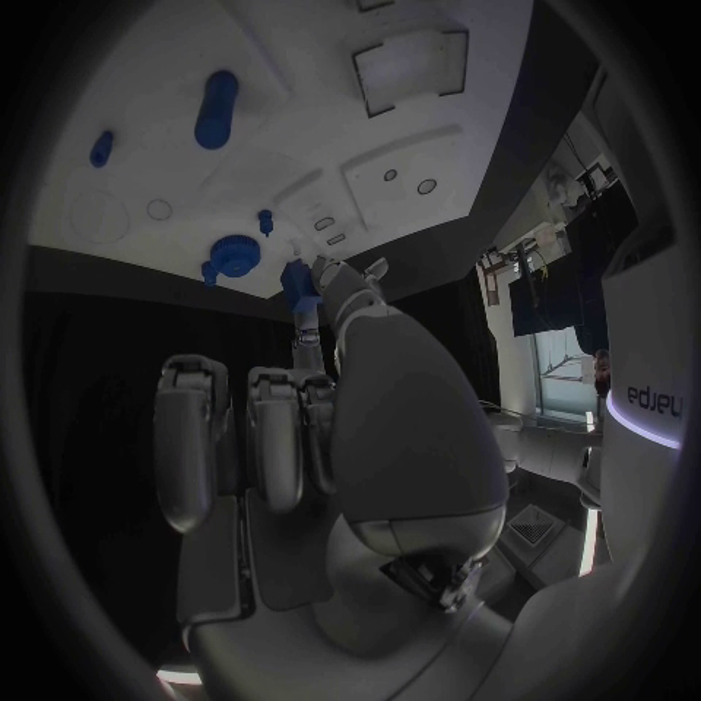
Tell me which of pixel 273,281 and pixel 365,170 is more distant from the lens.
pixel 273,281
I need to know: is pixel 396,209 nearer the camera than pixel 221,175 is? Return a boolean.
false
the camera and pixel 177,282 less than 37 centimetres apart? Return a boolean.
true
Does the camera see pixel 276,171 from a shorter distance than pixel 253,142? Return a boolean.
false
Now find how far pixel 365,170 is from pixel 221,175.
12.3 centimetres
